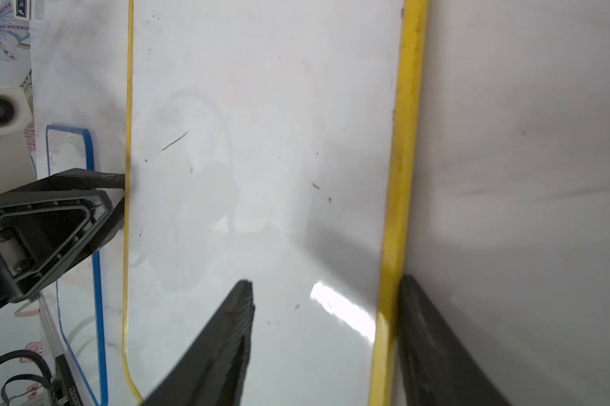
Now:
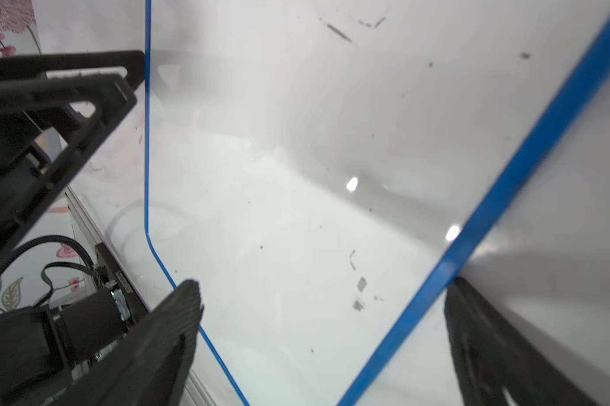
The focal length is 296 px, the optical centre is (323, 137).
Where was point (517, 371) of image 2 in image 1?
on the gripper
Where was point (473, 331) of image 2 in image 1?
on the gripper
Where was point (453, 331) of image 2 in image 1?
on the gripper
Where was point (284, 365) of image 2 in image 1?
out of view
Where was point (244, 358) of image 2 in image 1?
out of view
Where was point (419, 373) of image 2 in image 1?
out of view
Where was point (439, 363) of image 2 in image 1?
out of view
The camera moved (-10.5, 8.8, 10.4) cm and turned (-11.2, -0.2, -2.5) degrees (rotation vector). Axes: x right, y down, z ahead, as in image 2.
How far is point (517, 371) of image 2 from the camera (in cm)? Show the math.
In image 1: it moves with the camera, so can't triangulate
Depth ≈ 6.1 cm
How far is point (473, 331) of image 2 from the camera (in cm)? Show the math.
In image 1: it moves with the camera, so can't triangulate
Depth ≈ 7.8 cm
